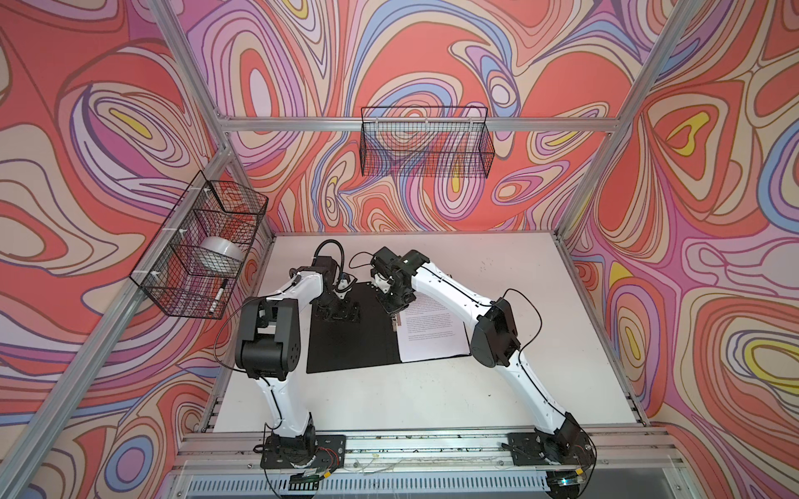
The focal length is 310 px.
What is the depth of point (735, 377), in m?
0.61
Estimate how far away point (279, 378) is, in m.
0.53
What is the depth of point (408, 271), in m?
0.68
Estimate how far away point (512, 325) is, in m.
0.63
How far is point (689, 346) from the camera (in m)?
0.71
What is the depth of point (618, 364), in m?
0.95
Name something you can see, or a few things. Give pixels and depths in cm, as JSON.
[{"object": "white bowl in basket", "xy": [232, 256], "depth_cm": 72.1}]
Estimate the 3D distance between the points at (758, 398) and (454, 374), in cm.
60.7
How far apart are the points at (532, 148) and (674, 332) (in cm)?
66.2
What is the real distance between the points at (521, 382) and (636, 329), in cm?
48.6
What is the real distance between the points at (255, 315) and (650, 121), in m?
1.10
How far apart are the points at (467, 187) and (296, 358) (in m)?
0.85
